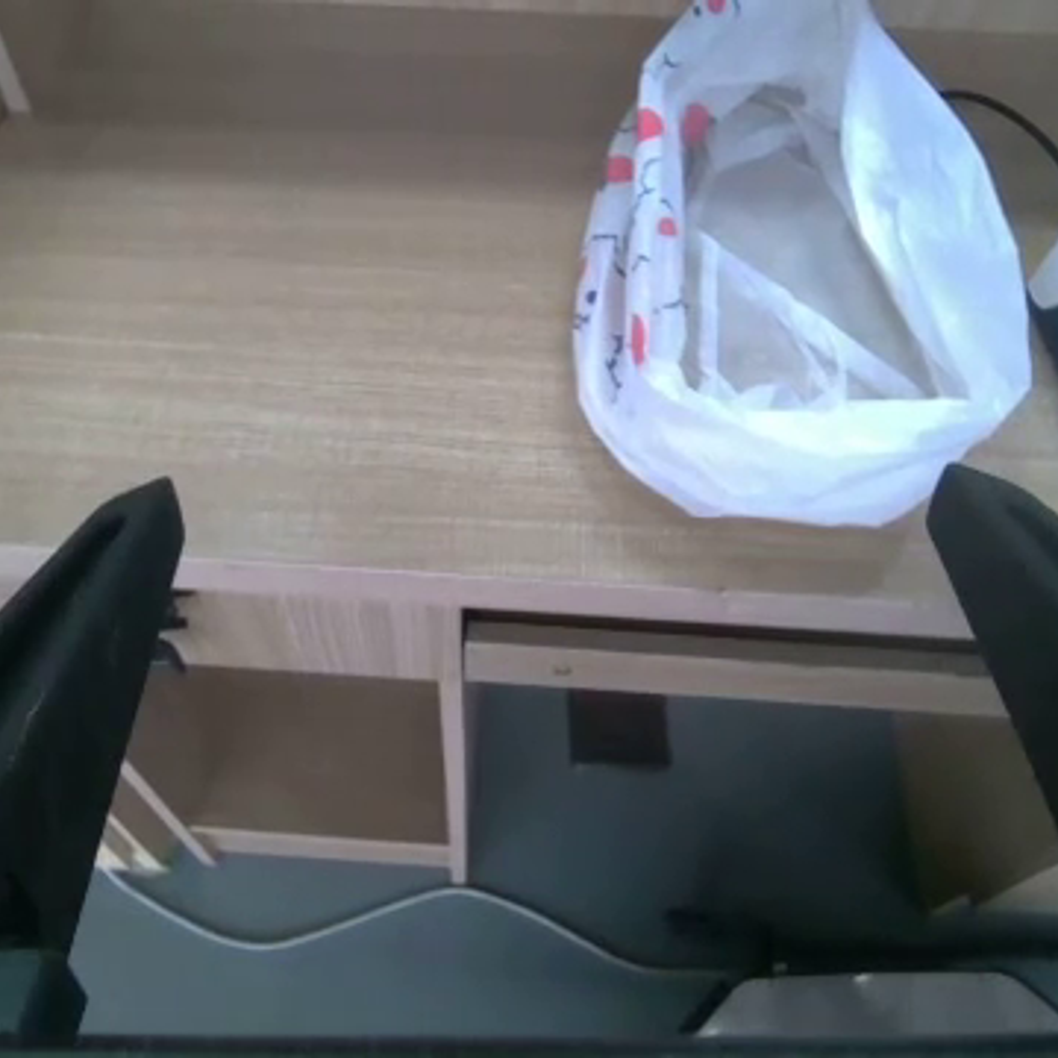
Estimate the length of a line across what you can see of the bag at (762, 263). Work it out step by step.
Real size ≈ 19.8 cm
Opposite edges: (583, 263), (1018, 263)
Size in the image = 1018 - 583 = 435 px
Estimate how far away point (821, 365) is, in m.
0.486
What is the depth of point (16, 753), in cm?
8.6
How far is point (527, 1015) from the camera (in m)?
0.950
